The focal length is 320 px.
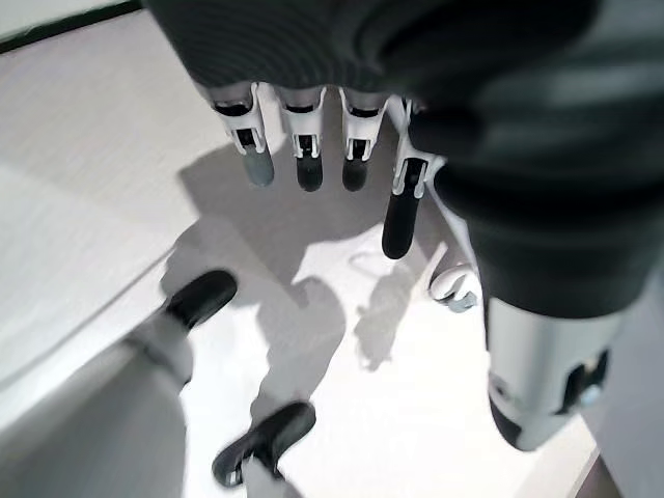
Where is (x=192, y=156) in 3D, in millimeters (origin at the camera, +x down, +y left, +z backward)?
(-215, 245, -583)

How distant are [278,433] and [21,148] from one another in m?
0.623

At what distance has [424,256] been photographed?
711 mm

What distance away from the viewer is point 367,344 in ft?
2.214

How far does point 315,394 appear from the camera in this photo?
636mm

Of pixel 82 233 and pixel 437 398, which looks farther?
pixel 437 398

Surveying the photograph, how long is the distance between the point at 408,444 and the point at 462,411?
15.4cm

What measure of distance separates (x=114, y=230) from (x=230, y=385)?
33.3 centimetres

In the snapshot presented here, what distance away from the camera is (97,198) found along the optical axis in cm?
53.5

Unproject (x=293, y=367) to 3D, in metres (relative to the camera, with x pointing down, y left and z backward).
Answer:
(0.182, 0.067, -0.625)

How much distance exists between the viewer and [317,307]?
64.5 centimetres

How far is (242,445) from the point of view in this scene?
1.923 feet

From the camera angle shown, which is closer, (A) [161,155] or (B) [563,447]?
(A) [161,155]

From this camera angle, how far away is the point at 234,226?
60.1 centimetres

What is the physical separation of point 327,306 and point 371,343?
0.421 ft

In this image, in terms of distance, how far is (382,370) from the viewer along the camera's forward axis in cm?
68.2

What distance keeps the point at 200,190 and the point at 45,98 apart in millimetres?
264

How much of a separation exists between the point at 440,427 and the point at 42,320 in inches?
30.68

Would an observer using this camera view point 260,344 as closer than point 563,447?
Yes

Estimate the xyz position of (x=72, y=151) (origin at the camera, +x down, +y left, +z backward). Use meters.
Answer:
(-0.200, 0.415, -0.525)

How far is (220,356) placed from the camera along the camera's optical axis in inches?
23.02
